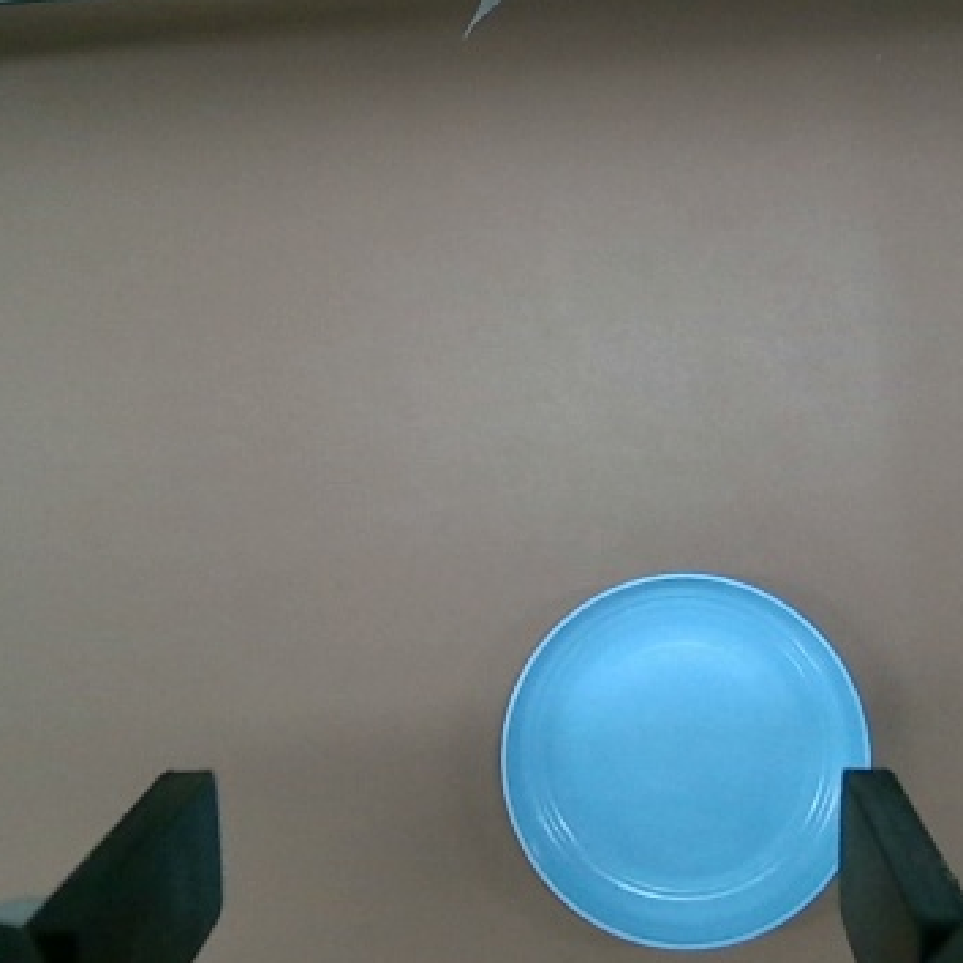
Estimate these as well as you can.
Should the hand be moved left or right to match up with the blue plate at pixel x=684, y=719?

right

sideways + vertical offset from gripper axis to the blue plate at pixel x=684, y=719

5.7 cm to the right and 15.5 cm down

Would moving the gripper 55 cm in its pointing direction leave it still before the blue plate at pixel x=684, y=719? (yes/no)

no

